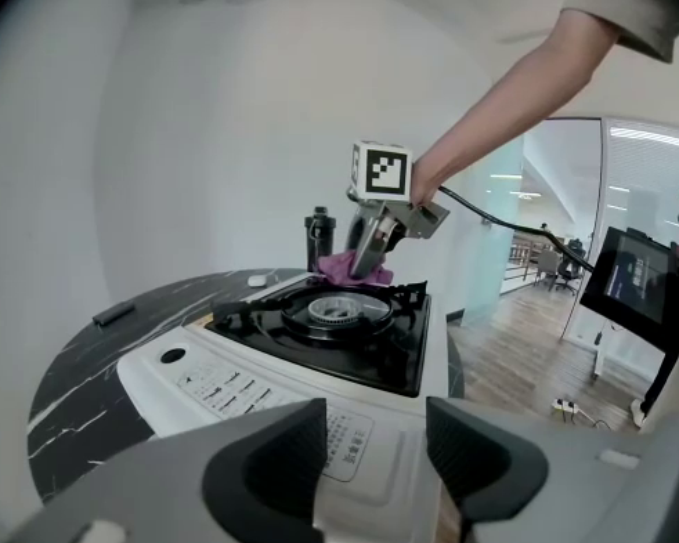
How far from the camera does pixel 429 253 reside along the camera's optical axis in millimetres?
1419

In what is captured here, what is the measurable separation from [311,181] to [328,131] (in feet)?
0.857

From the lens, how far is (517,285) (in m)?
2.854

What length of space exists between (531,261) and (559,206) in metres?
1.205

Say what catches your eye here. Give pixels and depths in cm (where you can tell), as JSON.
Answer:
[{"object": "stove", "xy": [351, 527]}, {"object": "cloth", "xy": [339, 267], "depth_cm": 31.9}]

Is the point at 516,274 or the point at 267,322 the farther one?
the point at 516,274

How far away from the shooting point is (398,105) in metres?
1.032

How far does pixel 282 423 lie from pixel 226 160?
1.027m

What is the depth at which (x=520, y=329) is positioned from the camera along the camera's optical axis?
5.283 ft

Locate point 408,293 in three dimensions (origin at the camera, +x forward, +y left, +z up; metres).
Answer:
(0.277, -0.096, -0.030)

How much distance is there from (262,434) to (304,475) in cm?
3.6

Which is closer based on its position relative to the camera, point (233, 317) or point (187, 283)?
point (233, 317)

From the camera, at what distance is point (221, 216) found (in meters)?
0.875

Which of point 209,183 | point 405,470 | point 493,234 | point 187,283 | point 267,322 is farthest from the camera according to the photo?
point 493,234

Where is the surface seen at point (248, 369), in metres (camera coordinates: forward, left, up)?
(0.140, 0.069, -0.070)

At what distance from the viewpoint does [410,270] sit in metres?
1.383

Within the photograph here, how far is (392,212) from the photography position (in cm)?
25.7

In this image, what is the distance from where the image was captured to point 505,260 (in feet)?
6.290
